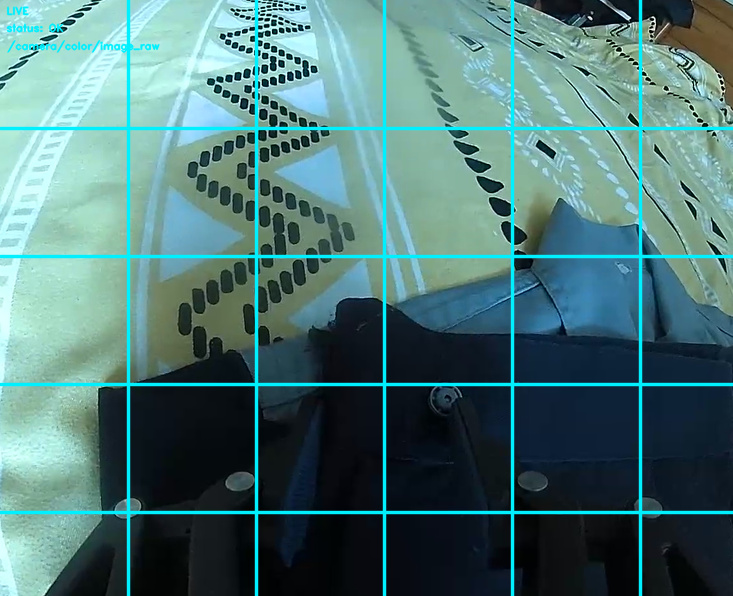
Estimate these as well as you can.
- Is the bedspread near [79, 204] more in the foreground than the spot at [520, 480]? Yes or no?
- No
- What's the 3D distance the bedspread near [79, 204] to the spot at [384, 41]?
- Around 29.4 cm
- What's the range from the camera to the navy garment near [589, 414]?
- Around 13.2 cm
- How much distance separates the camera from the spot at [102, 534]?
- Around 5.3 cm
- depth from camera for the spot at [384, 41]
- Around 30.8 cm
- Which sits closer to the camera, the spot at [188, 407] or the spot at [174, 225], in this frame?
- The spot at [188, 407]
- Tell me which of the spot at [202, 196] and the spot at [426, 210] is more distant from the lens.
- The spot at [426, 210]
